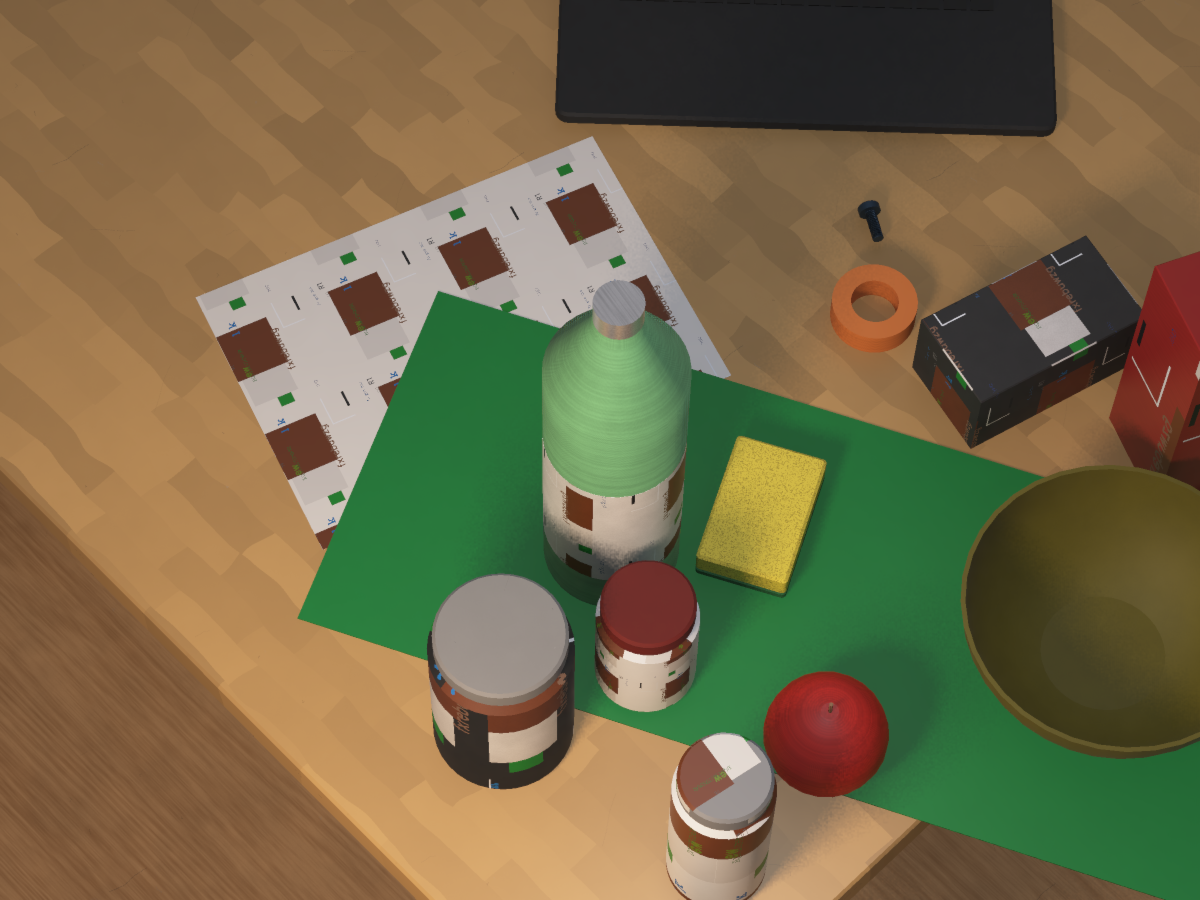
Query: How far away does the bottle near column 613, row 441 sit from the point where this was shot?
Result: It's about 1.98 meters away.
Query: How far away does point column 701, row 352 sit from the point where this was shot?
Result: It's about 2.27 meters away.
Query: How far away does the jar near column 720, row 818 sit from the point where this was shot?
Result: It's about 1.96 meters away.
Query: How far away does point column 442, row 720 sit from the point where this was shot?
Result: It's about 2.06 meters away.
